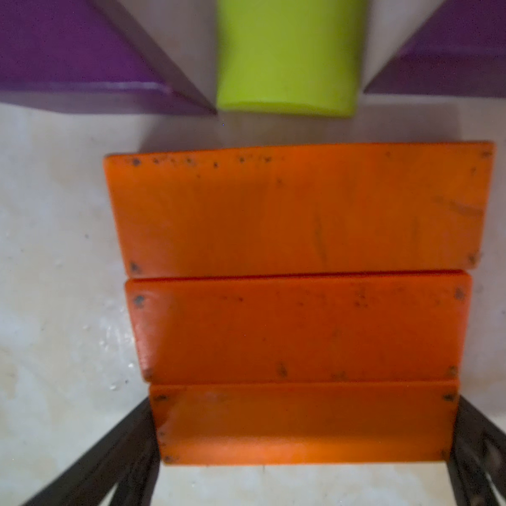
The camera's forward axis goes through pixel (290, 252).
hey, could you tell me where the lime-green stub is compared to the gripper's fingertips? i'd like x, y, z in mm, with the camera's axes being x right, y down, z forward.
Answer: [-2, -88, -36]
